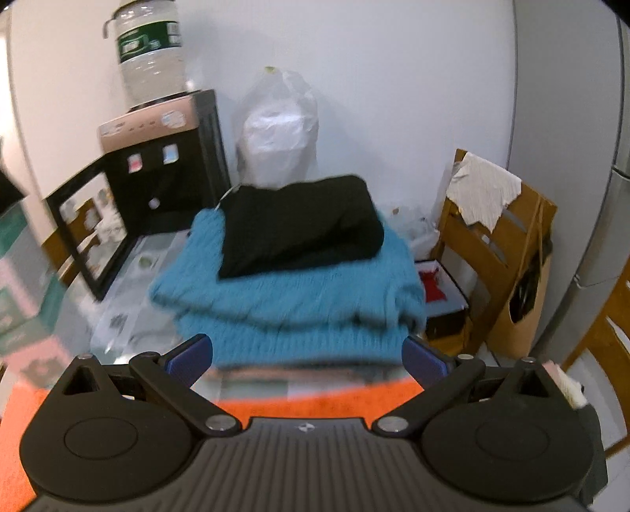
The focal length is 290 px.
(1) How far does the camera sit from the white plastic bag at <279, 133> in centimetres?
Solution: Somewhere near 48.0cm.
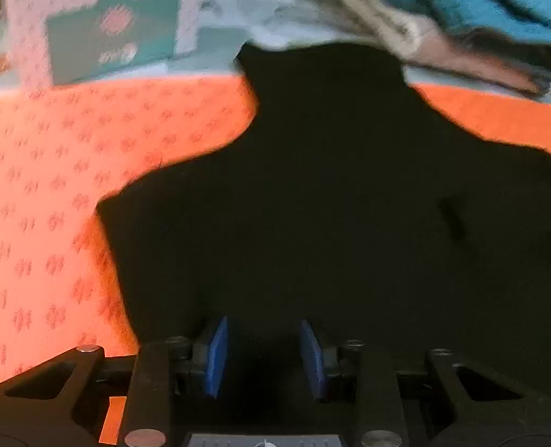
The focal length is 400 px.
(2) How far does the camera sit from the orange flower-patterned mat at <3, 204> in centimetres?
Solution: Somewhere near 19.7cm.
